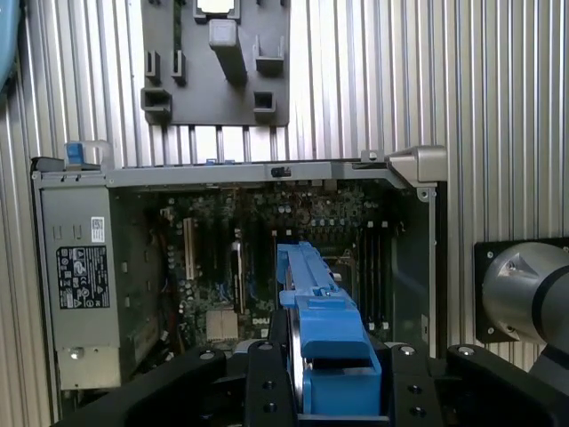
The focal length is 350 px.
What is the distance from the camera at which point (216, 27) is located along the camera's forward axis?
36.1 cm

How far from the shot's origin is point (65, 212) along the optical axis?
0.347 meters

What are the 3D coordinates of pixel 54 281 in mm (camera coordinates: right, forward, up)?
(-233, 354, -64)

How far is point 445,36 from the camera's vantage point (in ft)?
1.684

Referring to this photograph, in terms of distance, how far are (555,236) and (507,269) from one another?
0.115 m

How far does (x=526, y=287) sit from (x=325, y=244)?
0.278 meters

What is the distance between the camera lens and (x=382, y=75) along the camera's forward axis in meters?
0.512

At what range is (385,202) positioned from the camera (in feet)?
1.669

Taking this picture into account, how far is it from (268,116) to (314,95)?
0.257 feet

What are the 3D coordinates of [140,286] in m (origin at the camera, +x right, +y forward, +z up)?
(-0.173, 0.421, -0.082)

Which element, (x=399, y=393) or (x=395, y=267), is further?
(x=395, y=267)

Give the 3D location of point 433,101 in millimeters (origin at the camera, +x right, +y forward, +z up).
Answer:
(221, 517, 172)

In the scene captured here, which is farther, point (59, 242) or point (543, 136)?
point (543, 136)

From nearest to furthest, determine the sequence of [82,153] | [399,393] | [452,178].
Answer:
1. [399,393]
2. [82,153]
3. [452,178]

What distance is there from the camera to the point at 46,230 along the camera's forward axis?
349 millimetres

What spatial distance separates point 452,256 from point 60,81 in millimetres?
635

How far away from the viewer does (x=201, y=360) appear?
0.339 feet

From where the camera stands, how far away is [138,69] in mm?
497

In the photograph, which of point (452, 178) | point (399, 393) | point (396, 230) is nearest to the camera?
point (399, 393)

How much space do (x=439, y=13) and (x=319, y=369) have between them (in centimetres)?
57.6

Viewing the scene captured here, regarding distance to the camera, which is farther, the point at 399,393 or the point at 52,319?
the point at 52,319

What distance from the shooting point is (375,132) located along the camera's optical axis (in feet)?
1.694

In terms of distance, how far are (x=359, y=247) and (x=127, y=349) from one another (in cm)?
32.6
